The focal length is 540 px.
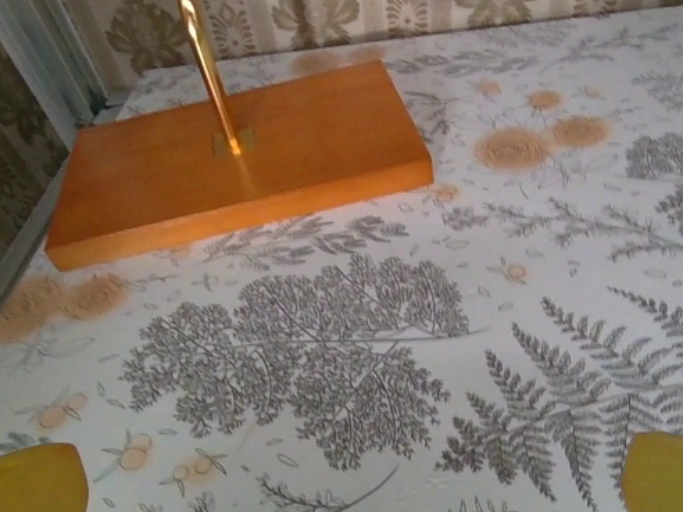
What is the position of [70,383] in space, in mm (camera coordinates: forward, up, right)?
(243, -58, -123)

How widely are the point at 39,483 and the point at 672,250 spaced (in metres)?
0.26

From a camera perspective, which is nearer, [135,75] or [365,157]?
[365,157]

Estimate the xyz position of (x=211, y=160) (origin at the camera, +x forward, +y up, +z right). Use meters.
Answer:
(0.319, 0.056, -0.076)

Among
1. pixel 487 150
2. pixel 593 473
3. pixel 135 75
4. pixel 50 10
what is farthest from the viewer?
pixel 135 75

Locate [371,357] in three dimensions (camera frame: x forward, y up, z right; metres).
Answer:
(0.228, -0.043, 0.013)

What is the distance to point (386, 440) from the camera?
0.20 metres

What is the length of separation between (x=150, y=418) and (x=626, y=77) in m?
0.34

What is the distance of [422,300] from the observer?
24.5cm

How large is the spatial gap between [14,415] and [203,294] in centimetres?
9.7

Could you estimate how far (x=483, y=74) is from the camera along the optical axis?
1.215 ft

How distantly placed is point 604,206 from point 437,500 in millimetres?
169

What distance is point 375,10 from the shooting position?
0.42 m

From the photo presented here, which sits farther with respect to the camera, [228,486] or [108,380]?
[108,380]

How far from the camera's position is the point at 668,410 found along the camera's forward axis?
7.61 inches

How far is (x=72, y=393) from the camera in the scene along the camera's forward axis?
239mm

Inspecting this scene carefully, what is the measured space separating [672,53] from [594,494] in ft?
1.00

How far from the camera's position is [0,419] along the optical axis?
235 mm

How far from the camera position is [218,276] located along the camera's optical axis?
0.28 meters

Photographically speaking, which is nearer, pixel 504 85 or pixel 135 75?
pixel 504 85

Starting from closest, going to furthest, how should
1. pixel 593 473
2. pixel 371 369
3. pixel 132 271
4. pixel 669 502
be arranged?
pixel 669 502 → pixel 593 473 → pixel 371 369 → pixel 132 271

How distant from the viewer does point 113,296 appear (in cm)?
27.7

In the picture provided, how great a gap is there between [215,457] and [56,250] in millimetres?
152
